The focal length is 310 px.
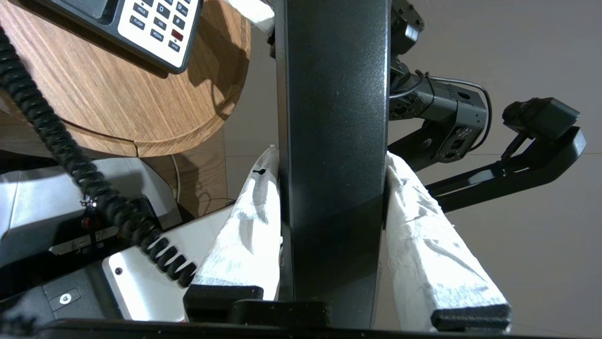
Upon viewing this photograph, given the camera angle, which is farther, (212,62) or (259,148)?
(259,148)

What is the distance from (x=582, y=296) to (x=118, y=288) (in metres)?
1.120

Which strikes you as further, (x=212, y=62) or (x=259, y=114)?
(x=259, y=114)

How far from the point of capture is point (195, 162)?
1.216 m

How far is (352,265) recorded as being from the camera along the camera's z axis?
13.5cm

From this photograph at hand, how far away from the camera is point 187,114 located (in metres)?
0.395

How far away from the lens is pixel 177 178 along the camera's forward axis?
1.133 metres

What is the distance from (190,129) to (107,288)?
0.240m

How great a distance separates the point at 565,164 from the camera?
0.244 m

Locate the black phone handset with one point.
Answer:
(331, 94)

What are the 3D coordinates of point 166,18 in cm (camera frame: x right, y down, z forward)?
(-14.0, -15.8, 31.3)

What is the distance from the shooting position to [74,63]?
27.3 cm

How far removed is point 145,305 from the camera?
41.6 cm

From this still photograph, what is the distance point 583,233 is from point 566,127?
0.831 m

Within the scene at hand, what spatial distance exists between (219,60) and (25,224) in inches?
17.11

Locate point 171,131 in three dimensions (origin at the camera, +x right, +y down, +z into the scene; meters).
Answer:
(-0.159, -0.051, 0.370)

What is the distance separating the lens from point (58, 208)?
0.556 metres

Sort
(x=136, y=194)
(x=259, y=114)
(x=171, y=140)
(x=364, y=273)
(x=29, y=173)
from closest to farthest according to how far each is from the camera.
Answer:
(x=364, y=273)
(x=171, y=140)
(x=29, y=173)
(x=136, y=194)
(x=259, y=114)
